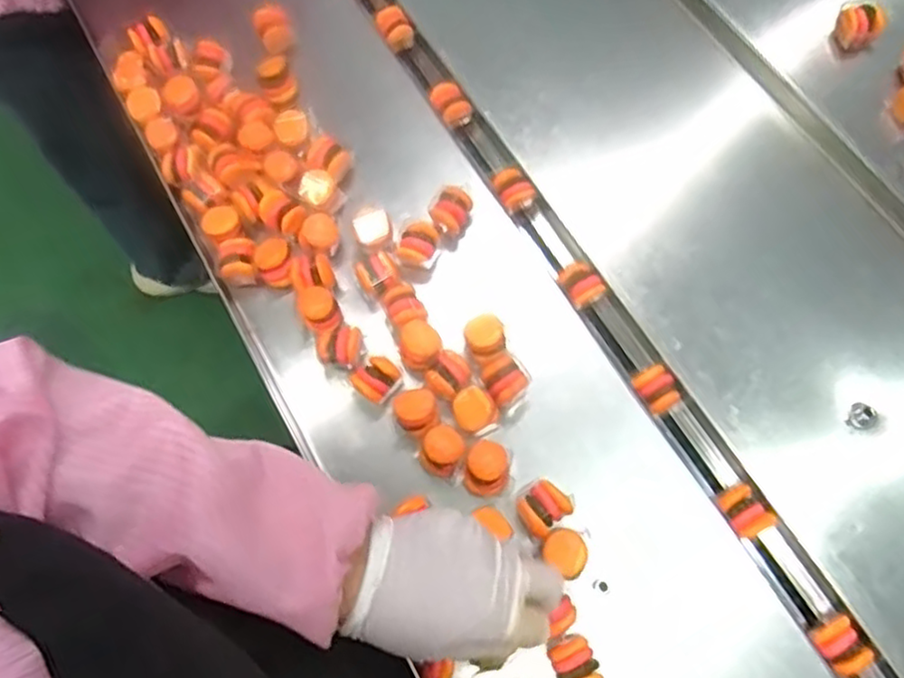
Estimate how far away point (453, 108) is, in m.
0.572
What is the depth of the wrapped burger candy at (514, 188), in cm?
56.6
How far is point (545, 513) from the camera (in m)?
0.448
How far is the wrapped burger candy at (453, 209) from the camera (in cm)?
53.3
